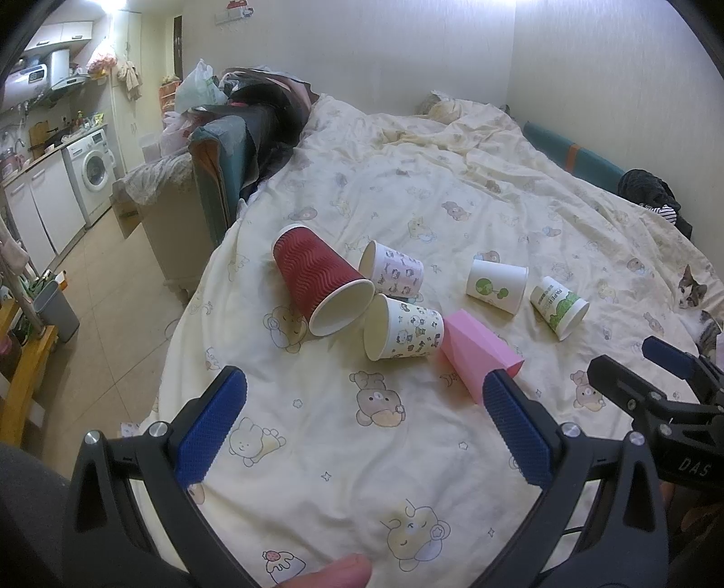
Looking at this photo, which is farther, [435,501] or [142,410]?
[142,410]

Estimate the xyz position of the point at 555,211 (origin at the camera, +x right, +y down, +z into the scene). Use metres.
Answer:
(0.549, -0.226, 0.636)

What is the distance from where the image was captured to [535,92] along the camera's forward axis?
113.2cm

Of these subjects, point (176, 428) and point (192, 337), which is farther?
point (192, 337)

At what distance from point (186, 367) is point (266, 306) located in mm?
120

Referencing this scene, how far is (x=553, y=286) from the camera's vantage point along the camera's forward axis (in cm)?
34.6

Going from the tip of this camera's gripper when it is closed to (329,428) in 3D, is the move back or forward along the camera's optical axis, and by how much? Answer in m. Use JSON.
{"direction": "forward", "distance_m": 0.108}

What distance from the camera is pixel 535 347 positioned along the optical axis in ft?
1.068

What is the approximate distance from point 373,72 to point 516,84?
946mm

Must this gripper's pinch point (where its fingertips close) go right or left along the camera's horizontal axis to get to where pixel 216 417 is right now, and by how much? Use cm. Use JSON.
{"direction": "left", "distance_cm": 5.0}

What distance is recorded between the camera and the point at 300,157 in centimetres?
69.2

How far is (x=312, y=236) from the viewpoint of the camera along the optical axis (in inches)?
13.29

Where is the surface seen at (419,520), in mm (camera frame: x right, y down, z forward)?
(44, 181, 160)

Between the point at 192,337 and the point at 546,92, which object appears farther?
the point at 546,92

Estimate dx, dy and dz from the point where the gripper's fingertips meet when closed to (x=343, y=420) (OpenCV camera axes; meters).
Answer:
(-0.019, 0.089, 0.114)

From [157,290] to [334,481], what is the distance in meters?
1.280

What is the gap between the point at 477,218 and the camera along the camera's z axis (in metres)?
0.551

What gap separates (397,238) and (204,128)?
0.422 metres

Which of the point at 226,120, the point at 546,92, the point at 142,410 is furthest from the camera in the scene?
the point at 546,92

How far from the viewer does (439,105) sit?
1130 mm

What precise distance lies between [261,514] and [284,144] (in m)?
1.111

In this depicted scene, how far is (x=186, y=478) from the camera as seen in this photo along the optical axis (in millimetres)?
53

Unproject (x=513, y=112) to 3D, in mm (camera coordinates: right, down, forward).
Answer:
(980, -1161, 1350)

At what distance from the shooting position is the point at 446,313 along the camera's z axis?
1.189ft

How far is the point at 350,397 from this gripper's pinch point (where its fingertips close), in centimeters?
15.3

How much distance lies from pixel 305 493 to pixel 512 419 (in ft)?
0.577

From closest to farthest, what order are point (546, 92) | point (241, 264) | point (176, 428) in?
point (176, 428)
point (241, 264)
point (546, 92)
